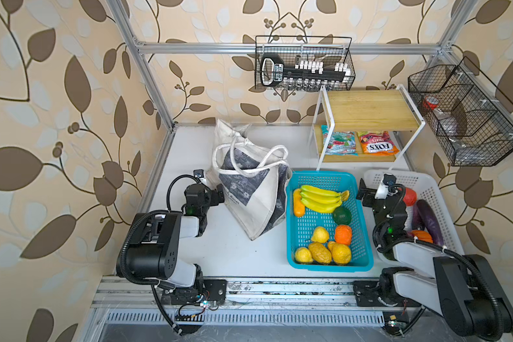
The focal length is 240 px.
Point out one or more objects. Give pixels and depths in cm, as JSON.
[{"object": "yellow bumpy lemon", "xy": [319, 251], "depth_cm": 79.2}, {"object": "white wooden shelf rack", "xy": [347, 110], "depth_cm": 81.8}, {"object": "green banana bunch", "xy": [315, 199], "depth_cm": 91.6}, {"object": "green avocado", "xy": [342, 215], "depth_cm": 85.6}, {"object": "orange tangerine", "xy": [343, 234], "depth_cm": 81.8}, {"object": "yellow round lemon", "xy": [341, 253], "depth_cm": 77.5}]
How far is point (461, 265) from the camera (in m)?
0.476
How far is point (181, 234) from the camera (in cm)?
57.8
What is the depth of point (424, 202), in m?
0.870
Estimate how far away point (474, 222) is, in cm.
80.6
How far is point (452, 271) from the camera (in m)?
0.443
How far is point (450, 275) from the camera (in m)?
0.440
